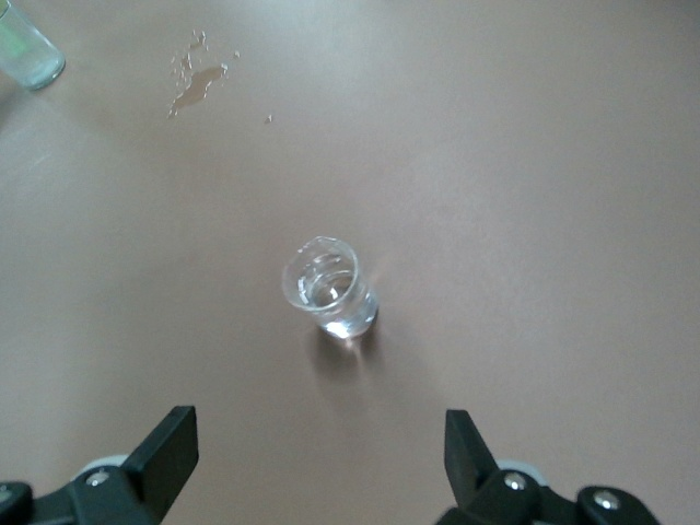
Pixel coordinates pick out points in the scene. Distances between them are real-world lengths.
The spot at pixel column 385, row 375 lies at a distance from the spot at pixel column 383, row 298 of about 0.054 metres.
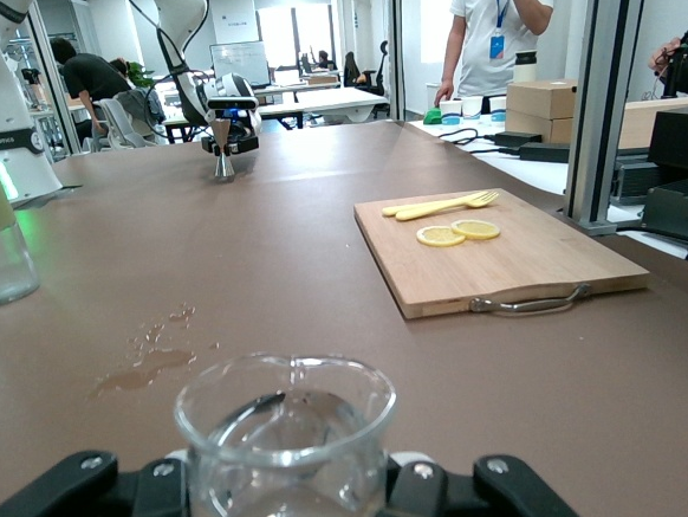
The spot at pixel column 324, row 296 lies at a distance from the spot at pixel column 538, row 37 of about 1.961 metres.
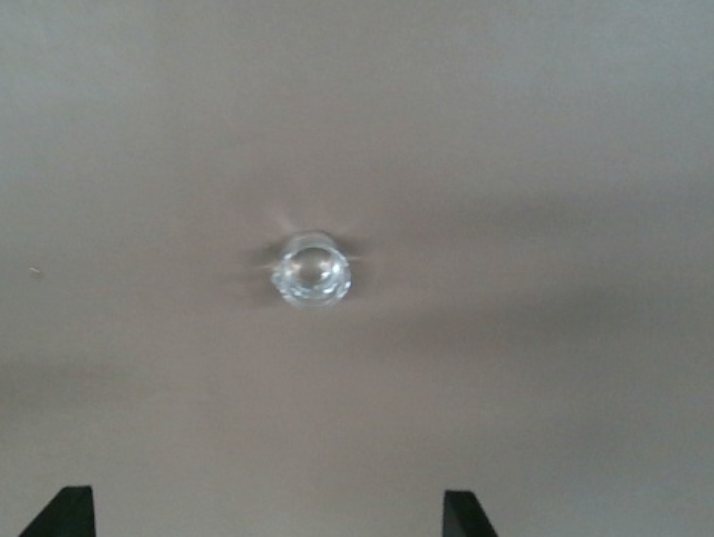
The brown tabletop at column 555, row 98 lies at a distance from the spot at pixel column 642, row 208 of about 0.112 metres.
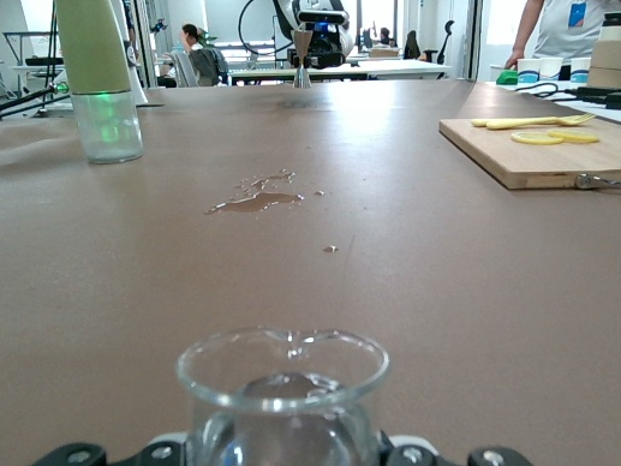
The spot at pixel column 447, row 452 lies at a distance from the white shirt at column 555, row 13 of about 2.255 metres.
